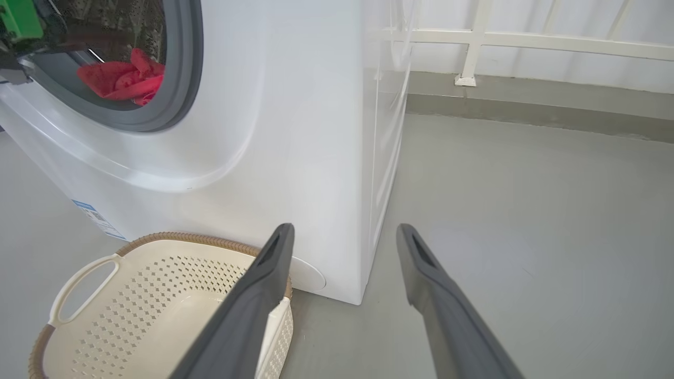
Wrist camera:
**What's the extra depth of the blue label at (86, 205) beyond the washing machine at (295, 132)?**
Roughly 27.1cm farther from the camera.

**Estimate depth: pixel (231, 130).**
Pixel (231, 130) sits about 26.7cm away.

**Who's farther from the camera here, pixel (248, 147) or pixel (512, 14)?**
Pixel (512, 14), by depth.

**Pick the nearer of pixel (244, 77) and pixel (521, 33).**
Pixel (244, 77) is closest.

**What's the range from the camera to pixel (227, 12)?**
That's 18.9cm.

